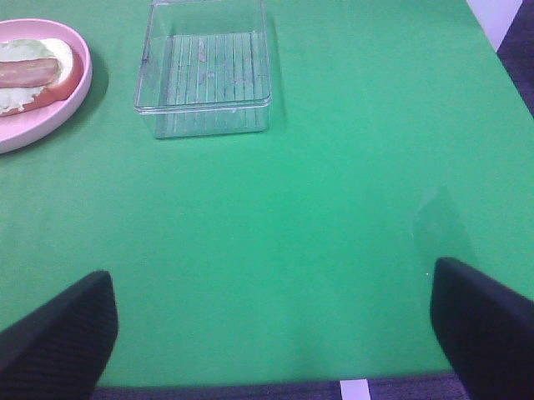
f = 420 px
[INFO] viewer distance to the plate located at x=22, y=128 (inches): 17
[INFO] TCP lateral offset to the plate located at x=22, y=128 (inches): left by 10
